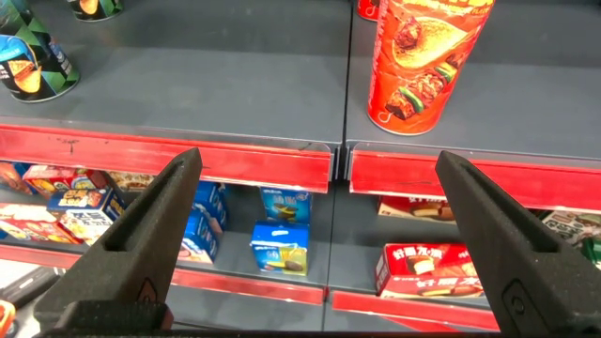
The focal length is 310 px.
> Along the viewing direction, how far away is the surface at 502,286 (centimetres)?
8.4 centimetres
> Along the viewing direction, how far away is the surface at 208,144 (centimetres)?
28.4 centimetres
> Along the viewing direction, how far away is the surface at 406,69 (centimetres)?
22.4 centimetres
> Along the viewing direction, how far away is the surface at 297,270 (centimetres)?
54.5 centimetres
> Along the viewing direction, how far away is the surface at 21,200 (centimetres)?
63.1 centimetres
